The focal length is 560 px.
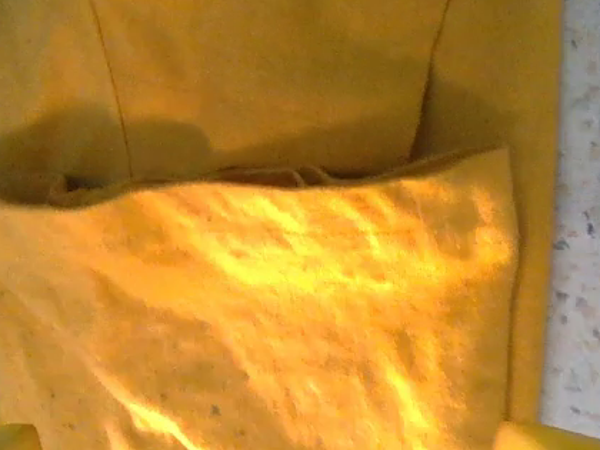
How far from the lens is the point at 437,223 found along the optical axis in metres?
0.130

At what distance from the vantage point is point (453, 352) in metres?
0.138

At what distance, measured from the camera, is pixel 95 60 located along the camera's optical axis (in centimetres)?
18.0

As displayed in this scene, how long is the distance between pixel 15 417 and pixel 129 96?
152 mm

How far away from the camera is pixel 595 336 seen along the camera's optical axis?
13.1 centimetres

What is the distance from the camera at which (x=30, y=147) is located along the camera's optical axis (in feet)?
0.657

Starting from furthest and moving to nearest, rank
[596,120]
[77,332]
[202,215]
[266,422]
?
[77,332] > [266,422] > [202,215] > [596,120]

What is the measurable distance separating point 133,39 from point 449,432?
5.65 inches

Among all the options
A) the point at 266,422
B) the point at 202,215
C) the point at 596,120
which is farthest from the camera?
the point at 266,422

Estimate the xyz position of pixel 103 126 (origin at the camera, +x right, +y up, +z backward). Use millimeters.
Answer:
(-66, 33, -183)

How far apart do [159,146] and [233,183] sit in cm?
4.6

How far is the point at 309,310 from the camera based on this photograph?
0.154m

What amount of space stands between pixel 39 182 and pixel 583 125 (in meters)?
0.157

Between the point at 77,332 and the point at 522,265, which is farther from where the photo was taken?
the point at 77,332

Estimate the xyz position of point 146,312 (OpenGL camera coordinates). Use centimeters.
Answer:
(-5.0, -2.8, -17.7)

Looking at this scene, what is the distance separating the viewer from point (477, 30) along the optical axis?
0.133 meters

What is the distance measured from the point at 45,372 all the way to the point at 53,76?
0.115 meters

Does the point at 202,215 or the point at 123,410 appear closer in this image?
the point at 202,215

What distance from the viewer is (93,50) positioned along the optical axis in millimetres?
179

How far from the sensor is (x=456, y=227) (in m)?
0.130

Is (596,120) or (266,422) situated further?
(266,422)

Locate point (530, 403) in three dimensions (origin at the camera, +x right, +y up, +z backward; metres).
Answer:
(0.055, -0.043, -0.136)
